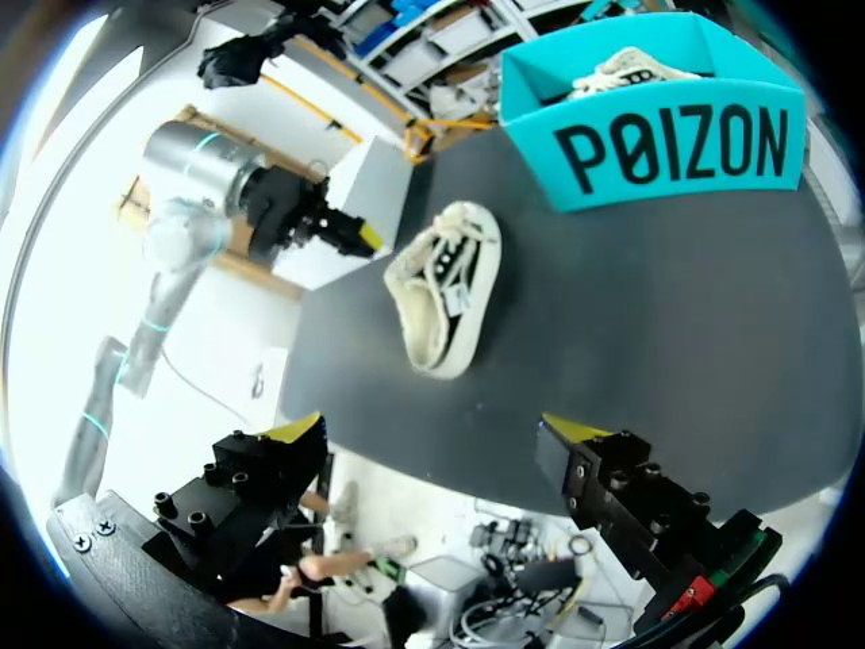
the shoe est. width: 135mm
